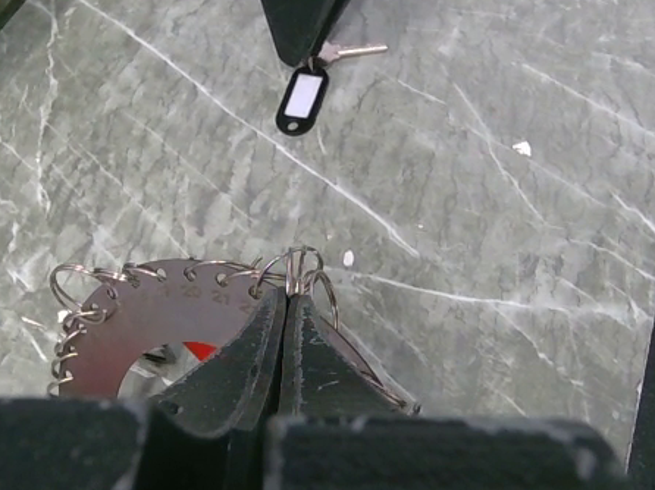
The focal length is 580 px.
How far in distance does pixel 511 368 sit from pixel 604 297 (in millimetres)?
53

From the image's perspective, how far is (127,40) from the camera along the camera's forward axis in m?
0.368

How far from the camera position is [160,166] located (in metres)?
0.315

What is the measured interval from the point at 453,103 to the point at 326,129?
7.0cm

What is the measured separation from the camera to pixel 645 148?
0.934ft

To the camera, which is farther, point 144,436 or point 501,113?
point 501,113

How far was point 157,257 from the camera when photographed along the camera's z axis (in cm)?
28.7

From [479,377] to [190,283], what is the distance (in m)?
0.133

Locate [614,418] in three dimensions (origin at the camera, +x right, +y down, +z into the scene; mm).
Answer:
(113, 69, 229)

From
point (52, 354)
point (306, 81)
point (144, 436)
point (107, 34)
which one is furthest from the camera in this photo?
point (107, 34)

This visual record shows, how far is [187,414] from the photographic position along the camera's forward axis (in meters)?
0.074

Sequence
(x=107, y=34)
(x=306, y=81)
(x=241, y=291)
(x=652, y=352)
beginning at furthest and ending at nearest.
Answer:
(x=107, y=34) → (x=306, y=81) → (x=652, y=352) → (x=241, y=291)

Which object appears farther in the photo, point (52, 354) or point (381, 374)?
point (52, 354)

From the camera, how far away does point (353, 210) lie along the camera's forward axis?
11.32 inches

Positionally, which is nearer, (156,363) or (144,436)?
(144,436)

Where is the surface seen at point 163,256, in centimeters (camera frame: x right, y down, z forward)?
(-8.2, 0.5, 28.7)

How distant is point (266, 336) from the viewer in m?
0.112

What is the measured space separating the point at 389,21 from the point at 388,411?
0.312 meters

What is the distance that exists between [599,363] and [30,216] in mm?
291

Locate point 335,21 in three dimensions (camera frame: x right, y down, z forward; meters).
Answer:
(0.004, -0.125, 0.318)

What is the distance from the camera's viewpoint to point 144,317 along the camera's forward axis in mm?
183

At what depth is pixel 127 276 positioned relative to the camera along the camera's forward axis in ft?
0.592

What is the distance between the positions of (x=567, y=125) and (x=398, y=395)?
0.165 metres
